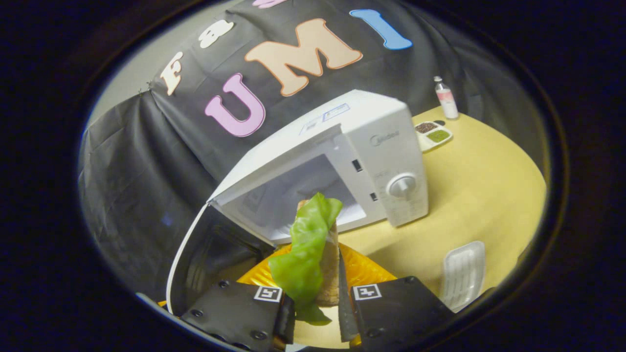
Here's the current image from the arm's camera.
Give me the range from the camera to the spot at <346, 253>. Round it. about 11 centimetres
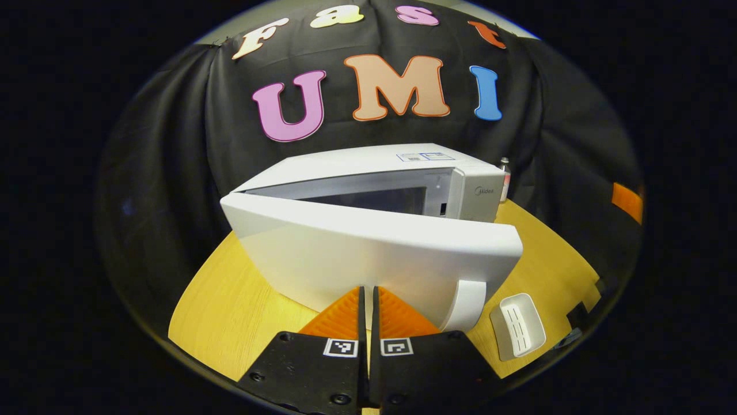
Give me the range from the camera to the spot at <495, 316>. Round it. about 20 centimetres
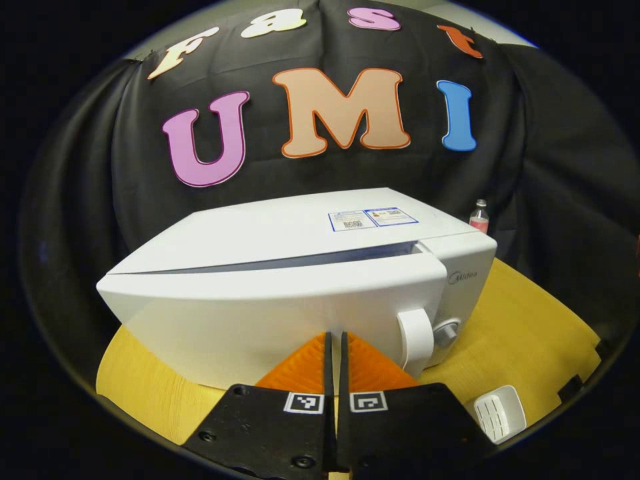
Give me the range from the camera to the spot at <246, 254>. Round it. about 16 centimetres
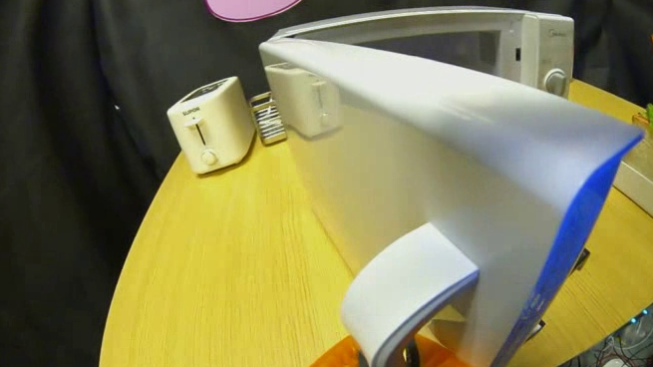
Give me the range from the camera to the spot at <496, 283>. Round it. about 7 centimetres
